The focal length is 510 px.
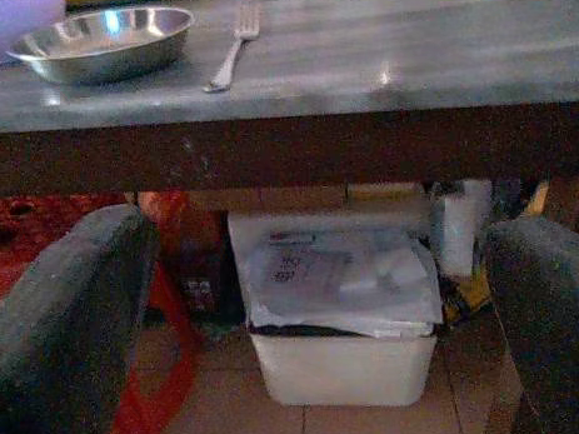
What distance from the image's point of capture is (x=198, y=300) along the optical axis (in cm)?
115.1

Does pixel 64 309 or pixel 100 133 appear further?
pixel 100 133

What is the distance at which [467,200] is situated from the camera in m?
0.870

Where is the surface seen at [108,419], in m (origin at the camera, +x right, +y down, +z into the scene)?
(-0.028, 0.031, 0.077)

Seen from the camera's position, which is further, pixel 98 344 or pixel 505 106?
pixel 505 106

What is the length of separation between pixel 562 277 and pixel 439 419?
3.122 feet

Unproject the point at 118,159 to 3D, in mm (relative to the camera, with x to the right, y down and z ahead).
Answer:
(-138, -46, 404)

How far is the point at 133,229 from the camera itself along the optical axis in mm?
89

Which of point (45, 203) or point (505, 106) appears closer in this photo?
point (505, 106)

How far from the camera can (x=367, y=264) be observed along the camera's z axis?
898 mm

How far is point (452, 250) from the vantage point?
902mm

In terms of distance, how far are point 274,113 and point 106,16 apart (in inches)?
9.81

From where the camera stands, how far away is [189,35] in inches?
19.99

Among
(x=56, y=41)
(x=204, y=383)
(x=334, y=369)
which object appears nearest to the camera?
(x=56, y=41)

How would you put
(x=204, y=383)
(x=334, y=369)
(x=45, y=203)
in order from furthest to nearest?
(x=204, y=383), (x=334, y=369), (x=45, y=203)

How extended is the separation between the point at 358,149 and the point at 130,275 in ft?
1.033

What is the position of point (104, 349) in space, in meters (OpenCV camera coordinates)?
(-0.028, 0.020, 0.075)

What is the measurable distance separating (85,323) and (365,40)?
1.389ft

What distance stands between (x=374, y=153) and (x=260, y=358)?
1.997ft

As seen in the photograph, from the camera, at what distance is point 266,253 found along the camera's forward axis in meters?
0.952

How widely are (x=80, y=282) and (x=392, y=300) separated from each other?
792 millimetres

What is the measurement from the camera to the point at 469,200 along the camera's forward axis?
0.869m

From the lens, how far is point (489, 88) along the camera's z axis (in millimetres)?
346
